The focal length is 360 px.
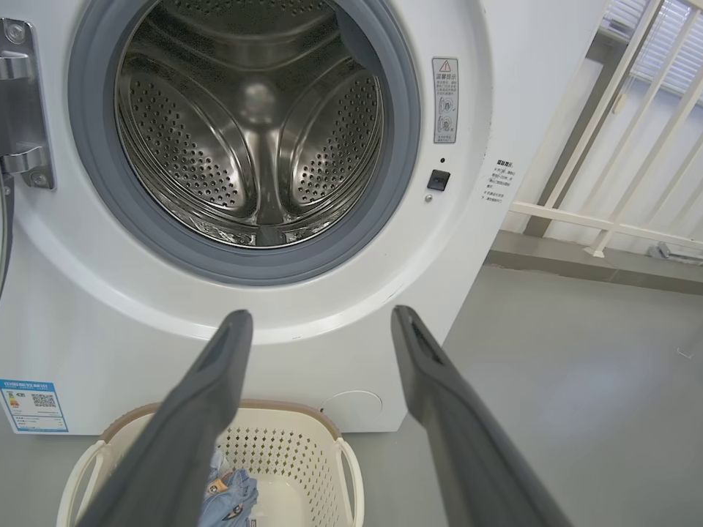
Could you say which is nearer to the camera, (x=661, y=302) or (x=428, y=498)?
(x=428, y=498)

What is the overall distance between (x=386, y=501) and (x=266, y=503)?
179 mm

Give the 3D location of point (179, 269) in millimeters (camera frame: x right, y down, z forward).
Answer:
(-196, 7, 402)

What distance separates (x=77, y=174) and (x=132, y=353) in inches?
8.61

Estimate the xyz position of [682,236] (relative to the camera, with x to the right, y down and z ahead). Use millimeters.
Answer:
(1459, -118, 1628)

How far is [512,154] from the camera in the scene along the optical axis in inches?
15.65

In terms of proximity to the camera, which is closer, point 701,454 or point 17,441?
point 17,441

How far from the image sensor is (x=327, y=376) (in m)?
0.520

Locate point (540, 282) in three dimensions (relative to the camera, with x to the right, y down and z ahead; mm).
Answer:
(696, 72, 1380)

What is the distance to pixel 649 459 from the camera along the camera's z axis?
758mm

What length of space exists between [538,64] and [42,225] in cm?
51.1

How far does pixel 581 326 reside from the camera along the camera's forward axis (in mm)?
1169

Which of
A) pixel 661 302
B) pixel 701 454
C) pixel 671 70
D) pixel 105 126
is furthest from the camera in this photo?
pixel 661 302

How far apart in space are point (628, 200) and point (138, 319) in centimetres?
173.9

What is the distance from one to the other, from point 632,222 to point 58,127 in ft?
6.314

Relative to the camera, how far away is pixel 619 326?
4.020 feet

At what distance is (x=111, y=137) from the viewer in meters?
0.314

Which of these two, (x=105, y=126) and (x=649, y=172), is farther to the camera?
(x=649, y=172)

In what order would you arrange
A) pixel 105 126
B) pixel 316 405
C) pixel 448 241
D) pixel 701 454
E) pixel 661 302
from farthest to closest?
pixel 661 302 > pixel 701 454 > pixel 316 405 > pixel 448 241 > pixel 105 126

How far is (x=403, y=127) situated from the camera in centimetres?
37.3

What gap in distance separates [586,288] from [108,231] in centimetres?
156.9

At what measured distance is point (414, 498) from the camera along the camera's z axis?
22.26 inches

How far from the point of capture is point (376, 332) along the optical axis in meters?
0.493
